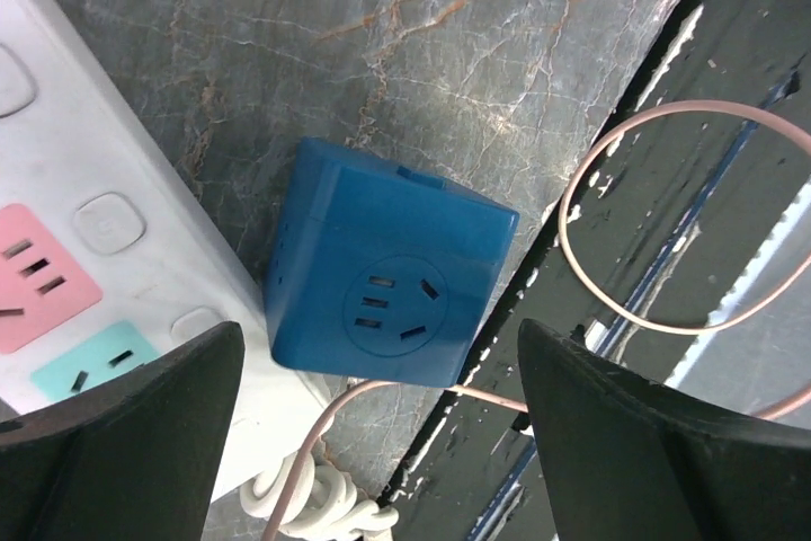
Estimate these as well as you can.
- Camera distance of the blue cube socket near x=392, y=242?
- 12.9 centimeters
- Whether the white power strip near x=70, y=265 is to the gripper's right.
- no
- Approach-axis distance from fingertips to the white power strip, please.
- 0.8 centimeters
